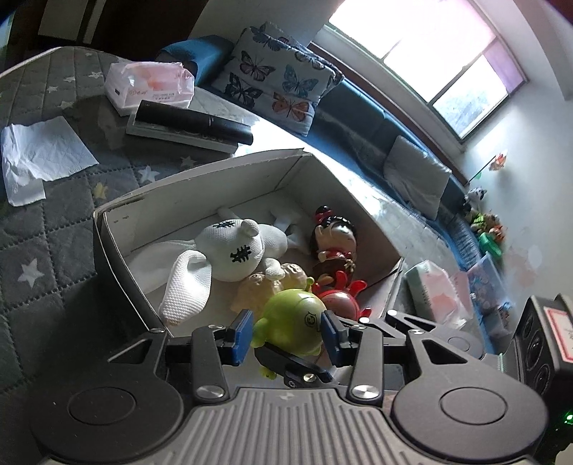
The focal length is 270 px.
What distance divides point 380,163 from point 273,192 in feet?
5.76

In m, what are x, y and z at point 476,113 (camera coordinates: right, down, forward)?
(2.214, -1.612, 2.226)

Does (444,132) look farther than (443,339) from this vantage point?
Yes

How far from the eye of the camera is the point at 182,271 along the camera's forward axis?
148 millimetres

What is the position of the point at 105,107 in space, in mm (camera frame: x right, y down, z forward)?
(-254, -198, 263)

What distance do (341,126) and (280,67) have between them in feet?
2.09

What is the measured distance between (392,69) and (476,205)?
5.198 feet

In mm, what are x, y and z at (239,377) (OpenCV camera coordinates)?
(-38, 99, 188)

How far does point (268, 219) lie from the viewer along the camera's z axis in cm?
31.4

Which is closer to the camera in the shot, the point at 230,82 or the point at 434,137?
the point at 230,82

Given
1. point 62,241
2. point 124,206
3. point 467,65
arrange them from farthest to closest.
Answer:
point 467,65, point 62,241, point 124,206

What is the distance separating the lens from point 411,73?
206.0 cm

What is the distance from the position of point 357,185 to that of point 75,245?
518 mm

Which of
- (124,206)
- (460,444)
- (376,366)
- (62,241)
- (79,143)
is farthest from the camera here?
(79,143)

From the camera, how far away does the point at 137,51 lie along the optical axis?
134.8 cm

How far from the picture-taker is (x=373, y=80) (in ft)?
6.60

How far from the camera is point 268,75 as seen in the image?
1.24 m

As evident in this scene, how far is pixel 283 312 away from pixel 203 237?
0.281 ft

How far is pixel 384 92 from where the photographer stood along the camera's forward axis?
81.87 inches

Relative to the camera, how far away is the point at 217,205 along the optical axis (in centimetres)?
25.7

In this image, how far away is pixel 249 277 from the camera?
21.4cm

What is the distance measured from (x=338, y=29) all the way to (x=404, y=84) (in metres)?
0.83

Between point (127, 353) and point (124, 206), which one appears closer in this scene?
point (127, 353)
